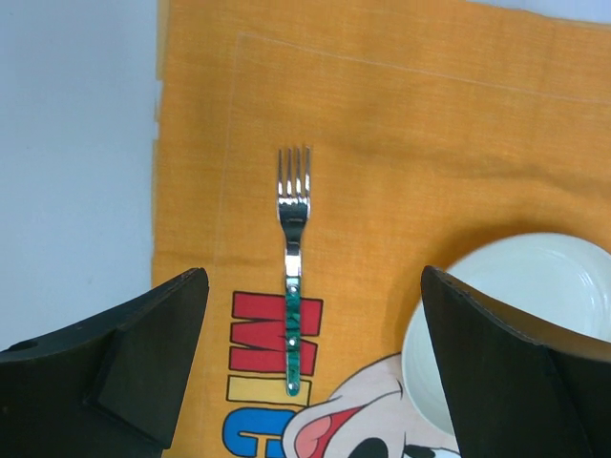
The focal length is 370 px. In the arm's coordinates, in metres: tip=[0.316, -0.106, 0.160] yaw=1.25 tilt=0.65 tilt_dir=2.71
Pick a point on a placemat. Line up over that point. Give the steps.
Placemat: pixel (452, 116)
Going straight down, the gripper lands at: (300, 214)
Offset right in the picture: about 0.113 m
Offset up in the picture: about 0.071 m
Picture right, in the arm's axes = (cos(yaw), sin(yaw)) = (cos(1.25), sin(1.25)) = (0.315, 0.949)
Picture up, in the arm's axes = (-sin(yaw), cos(yaw)) = (-0.949, 0.315)
Move = offset right * picture right + offset up * picture up = 0.113 * (0.315, 0.949) + 0.071 * (-0.949, 0.315) = (-0.032, 0.130) m
New position = tip + move = (0.316, -0.106) + (-0.032, 0.130) = (0.284, 0.024) m
Distance to move = sqrt((-0.032)^2 + 0.130^2) = 0.134 m
Lined up to begin with (within 0.02 m)? 0.134 >= 0.02, so no
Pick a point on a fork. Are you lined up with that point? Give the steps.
Fork: pixel (293, 199)
Going straight down, the gripper lands at: (300, 214)
Offset right in the picture: about -0.005 m
Offset up in the picture: about 0.011 m
Picture right, in the arm's axes = (cos(yaw), sin(yaw)) = (cos(1.25), sin(1.25)) = (0.315, 0.949)
Picture up, in the arm's axes = (-sin(yaw), cos(yaw)) = (-0.949, 0.315)
Move = offset right * picture right + offset up * picture up = -0.005 * (0.315, 0.949) + 0.011 * (-0.949, 0.315) = (-0.012, -0.001) m
New position = tip + move = (0.316, -0.106) + (-0.012, -0.001) = (0.304, -0.107) m
Distance to move = sqrt((-0.012)^2 + (-0.001)^2) = 0.012 m
Lined up (within 0.02 m)? 0.012 < 0.02, so yes
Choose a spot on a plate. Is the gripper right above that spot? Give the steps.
Plate: pixel (552, 276)
Going straight down, the gripper lands at: (300, 214)
Offset right in the picture: about 0.210 m
Offset up in the picture: about -0.057 m
Picture right, in the arm's axes = (cos(yaw), sin(yaw)) = (cos(1.25), sin(1.25)) = (0.315, 0.949)
Picture up, in the arm's axes = (-sin(yaw), cos(yaw)) = (-0.949, 0.315)
Move = offset right * picture right + offset up * picture up = 0.210 * (0.315, 0.949) + (-0.057) * (-0.949, 0.315) = (0.120, 0.181) m
New position = tip + move = (0.316, -0.106) + (0.120, 0.181) = (0.436, 0.075) m
Distance to move = sqrt(0.120^2 + 0.181^2) = 0.217 m
Lined up (within 0.02 m)? 0.217 >= 0.02, so no
